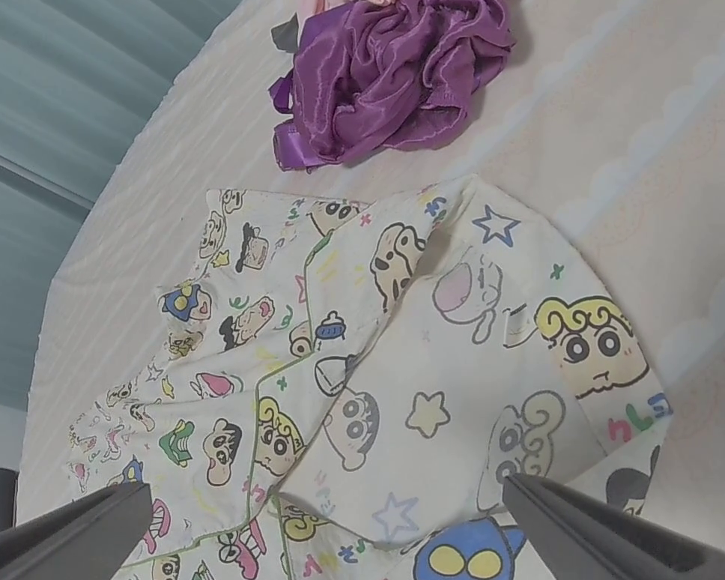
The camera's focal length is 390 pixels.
closer to camera (the surface at (73, 63) vs the surface at (513, 486)) = the surface at (513, 486)
the surface at (48, 315)/the surface at (21, 383) farther from lens = the surface at (21, 383)
proximity winner the surface at (39, 199) vs the surface at (549, 58) = the surface at (549, 58)
camera-to-surface at (93, 140) distance = 119.7 centimeters
point-to-point distance the surface at (93, 140)–the surface at (48, 315) = 67.6 centimeters
real distance the surface at (73, 63) to the surface at (549, 58) = 149.9 centimeters
